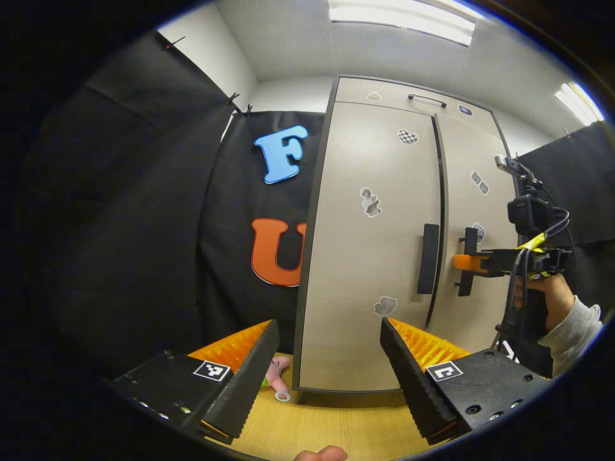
- the surface at <451, 148> depth estimate: 31.0 cm
- the surface at <375, 86> distance from lens: 39.5 cm
- the surface at <375, 86> / the surface at <188, 273> distance: 90.5 cm
- est. distance the surface at <451, 148> to the surface at <212, 121>: 88.0 cm
- estimated depth of the surface at <505, 220>: 27.1 cm
- closer: the surface at <240, 351> or the surface at <275, 274>: the surface at <240, 351>
- the surface at <212, 121> distance to camera: 70.1 cm
